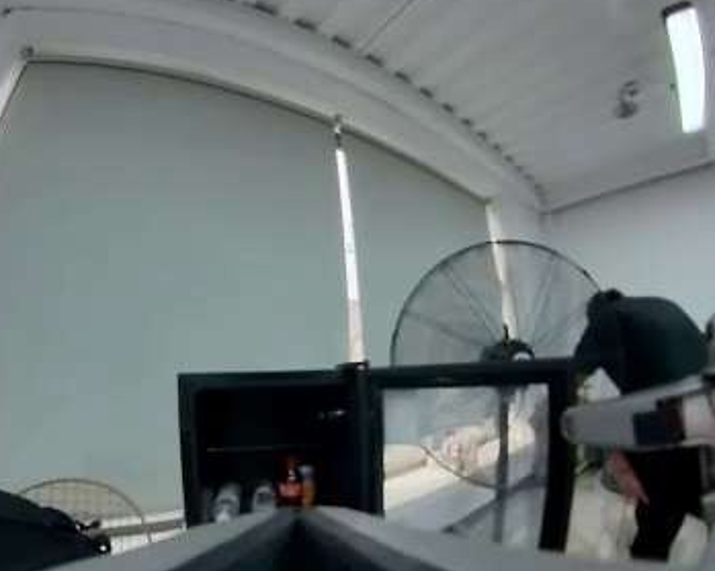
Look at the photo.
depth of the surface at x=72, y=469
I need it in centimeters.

68.8

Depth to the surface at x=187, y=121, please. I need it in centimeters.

141.6

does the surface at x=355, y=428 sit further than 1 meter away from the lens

nope

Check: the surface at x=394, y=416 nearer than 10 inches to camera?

nope

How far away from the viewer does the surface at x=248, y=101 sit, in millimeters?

1707

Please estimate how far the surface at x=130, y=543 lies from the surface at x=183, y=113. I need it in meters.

2.042

